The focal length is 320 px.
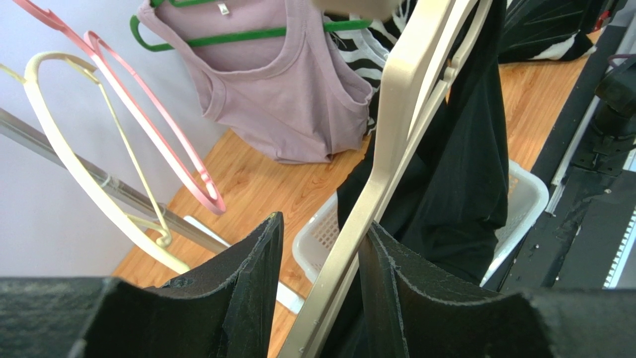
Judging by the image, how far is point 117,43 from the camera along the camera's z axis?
61.4 centimetres

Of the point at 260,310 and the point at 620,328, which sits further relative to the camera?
the point at 260,310

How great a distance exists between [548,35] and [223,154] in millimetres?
730

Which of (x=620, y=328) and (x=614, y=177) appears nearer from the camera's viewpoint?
(x=620, y=328)

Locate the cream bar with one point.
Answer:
(388, 149)

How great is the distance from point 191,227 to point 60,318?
55.0cm

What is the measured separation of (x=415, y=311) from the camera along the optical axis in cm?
5.9

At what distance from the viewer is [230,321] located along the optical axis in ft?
0.20

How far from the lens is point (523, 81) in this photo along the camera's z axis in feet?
2.23

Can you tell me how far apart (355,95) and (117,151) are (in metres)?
0.53

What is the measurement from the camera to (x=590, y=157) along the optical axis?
56.4cm

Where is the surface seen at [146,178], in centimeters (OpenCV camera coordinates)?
(-42.1, -0.8, 76.9)

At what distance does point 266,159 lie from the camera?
0.80m

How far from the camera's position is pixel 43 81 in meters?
0.55

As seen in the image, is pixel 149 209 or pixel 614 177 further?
pixel 614 177

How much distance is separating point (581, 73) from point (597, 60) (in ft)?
0.14

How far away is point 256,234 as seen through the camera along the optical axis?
0.11 metres

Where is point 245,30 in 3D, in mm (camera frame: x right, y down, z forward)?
(-110, -216, 457)
